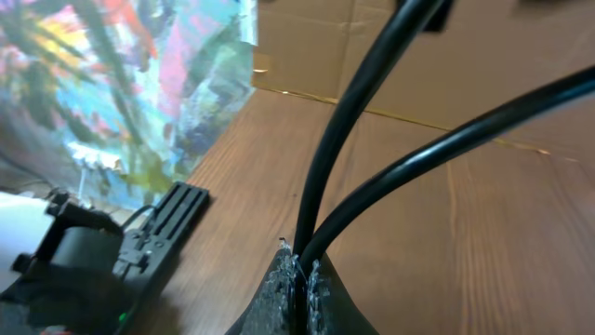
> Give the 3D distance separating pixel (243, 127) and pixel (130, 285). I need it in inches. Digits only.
14.7
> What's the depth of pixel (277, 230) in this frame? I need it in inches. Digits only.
18.4
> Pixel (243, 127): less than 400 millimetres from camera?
No
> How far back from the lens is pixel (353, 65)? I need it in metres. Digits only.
0.656
